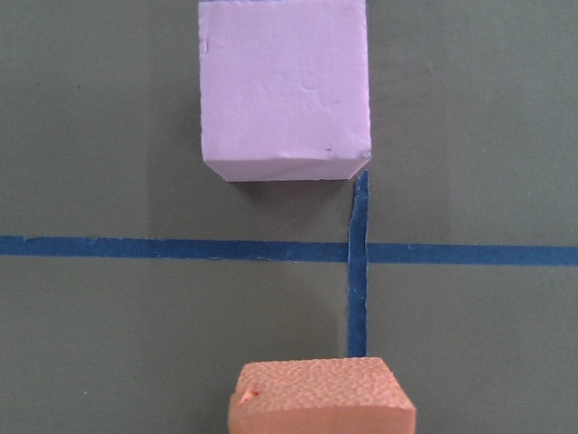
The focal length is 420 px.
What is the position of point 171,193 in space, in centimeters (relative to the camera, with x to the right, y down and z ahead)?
(-6.0, -1.3, 21.3)

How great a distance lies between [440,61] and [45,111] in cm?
20.5

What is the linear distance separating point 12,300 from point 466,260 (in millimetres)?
230

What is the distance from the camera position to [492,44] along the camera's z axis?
217 mm

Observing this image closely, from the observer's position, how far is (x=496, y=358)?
0.210 metres

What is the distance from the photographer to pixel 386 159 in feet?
0.703

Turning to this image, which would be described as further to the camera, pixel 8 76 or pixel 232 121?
pixel 8 76

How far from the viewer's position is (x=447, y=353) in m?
0.210

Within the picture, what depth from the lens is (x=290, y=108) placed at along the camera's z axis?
0.155 metres

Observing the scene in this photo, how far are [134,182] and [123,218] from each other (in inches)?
0.75

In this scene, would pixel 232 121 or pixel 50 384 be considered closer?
pixel 232 121

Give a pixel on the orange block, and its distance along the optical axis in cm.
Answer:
[321, 398], 12.9 cm

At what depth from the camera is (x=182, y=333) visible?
0.688ft

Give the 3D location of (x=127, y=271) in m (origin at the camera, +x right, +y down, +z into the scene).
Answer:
(-0.081, 0.027, 0.211)

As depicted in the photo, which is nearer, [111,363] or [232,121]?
[232,121]

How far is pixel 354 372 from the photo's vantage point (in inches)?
5.64

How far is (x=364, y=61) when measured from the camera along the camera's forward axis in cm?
15.6

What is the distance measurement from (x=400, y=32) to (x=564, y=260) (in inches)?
5.67

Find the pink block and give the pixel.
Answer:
(284, 86)
